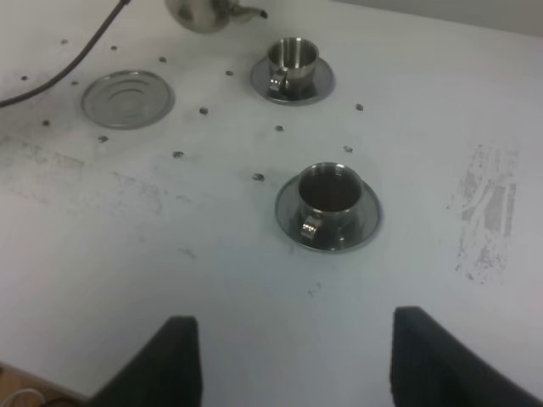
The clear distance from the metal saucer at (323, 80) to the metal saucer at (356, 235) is 12.2 centimetres.
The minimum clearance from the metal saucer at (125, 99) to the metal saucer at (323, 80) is 8.8 centimetres.
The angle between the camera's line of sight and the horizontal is 49 degrees.
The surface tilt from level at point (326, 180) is 13 degrees.
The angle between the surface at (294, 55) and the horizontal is 51 degrees.
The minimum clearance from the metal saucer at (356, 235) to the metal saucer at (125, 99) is 16.9 centimetres.
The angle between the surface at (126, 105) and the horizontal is 0 degrees.
